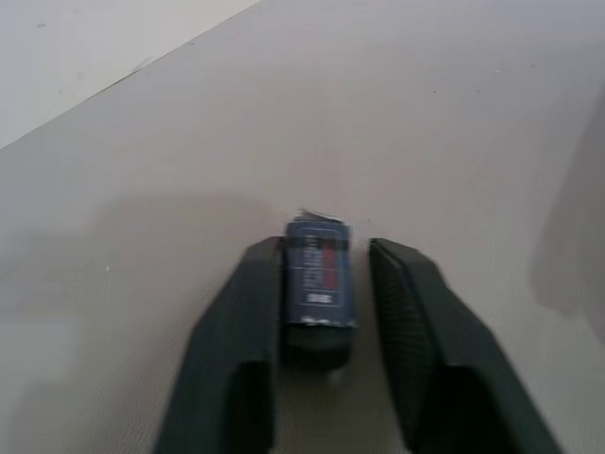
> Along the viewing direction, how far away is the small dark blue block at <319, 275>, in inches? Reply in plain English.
In this image, the depth of the small dark blue block at <319, 275> is roughly 3.4 inches.
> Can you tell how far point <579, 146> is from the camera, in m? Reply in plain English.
Along the camera's viewing axis, point <579, 146> is 0.140 meters out.
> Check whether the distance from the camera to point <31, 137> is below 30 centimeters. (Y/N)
Y
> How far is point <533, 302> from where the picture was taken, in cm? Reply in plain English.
Point <533, 302> has a depth from the camera of 10.1 centimeters.
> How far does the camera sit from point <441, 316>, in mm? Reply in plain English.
The camera is separated from point <441, 316> by 64 millimeters.
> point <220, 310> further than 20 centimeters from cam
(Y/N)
N
